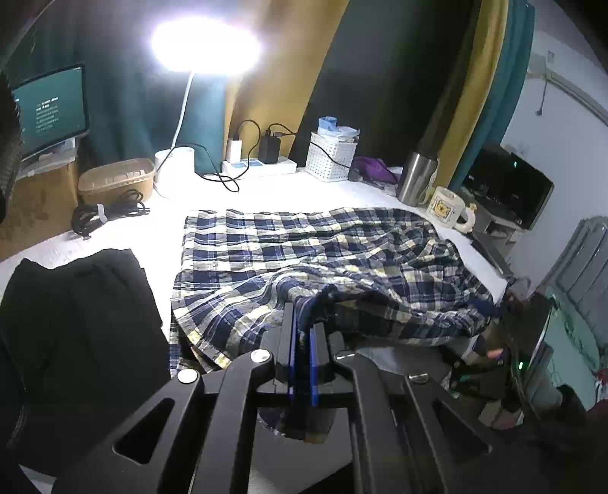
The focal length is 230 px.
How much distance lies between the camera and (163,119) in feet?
1.185

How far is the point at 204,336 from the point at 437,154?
3.310ft

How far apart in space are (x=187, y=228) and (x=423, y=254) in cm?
39.7

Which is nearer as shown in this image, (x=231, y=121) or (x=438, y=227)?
(x=231, y=121)

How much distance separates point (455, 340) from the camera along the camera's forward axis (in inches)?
9.36

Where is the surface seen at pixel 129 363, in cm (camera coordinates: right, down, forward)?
(-16.6, 10.6, 16.0)

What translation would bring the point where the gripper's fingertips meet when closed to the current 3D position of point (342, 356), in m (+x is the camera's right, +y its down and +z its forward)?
(0.015, 0.004, -0.049)

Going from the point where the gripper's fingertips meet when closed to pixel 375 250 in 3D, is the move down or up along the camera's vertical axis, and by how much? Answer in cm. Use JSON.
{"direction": "up", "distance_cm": 3.8}

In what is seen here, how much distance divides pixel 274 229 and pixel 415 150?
0.432 metres

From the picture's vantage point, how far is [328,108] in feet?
1.962

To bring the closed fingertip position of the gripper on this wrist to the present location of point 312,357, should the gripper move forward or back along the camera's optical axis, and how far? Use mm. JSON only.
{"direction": "back", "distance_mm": 46}

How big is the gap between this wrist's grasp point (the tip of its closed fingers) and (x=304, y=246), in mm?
241

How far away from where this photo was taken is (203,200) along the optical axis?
0.418 metres

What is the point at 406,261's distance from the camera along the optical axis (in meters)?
0.359

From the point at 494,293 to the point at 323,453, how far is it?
47.9 centimetres

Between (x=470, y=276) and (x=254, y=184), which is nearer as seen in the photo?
(x=470, y=276)

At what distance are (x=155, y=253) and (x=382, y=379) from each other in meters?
0.325

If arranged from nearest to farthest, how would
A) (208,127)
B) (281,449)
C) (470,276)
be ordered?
(281,449) < (470,276) < (208,127)

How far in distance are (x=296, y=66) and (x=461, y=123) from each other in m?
0.680

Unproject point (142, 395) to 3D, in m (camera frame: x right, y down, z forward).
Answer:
(-0.144, 0.128, 0.144)

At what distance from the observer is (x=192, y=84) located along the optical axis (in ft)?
1.002

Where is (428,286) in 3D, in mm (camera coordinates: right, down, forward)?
(185, 49, 303)

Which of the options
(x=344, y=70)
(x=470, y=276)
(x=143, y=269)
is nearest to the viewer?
(x=143, y=269)

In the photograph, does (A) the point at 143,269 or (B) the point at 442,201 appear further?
(B) the point at 442,201

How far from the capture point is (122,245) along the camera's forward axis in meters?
0.277

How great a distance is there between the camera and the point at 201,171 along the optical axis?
497 millimetres

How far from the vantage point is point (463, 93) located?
1.913ft
